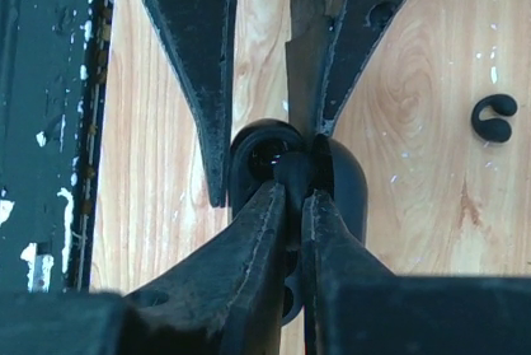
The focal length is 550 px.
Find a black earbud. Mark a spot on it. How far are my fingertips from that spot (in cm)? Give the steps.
Where the fingertips would meet: at (295, 198), depth ≈ 14.9 cm
Black earbud: at (492, 129), depth ≈ 29.1 cm
Ahead = object depth - fingertip depth = 29.1 - 14.9 = 14.2 cm
Right of the fingertips ≈ 10.0 cm
Down from the fingertips ≈ -2.0 cm
Distance = sqrt(ahead^2 + right^2 + down^2) = sqrt(14.2^2 + 10.0^2 + (-2.0)^2) = 17.5 cm
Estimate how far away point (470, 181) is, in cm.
29.7
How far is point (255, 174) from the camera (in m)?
0.157
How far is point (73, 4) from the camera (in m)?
0.298
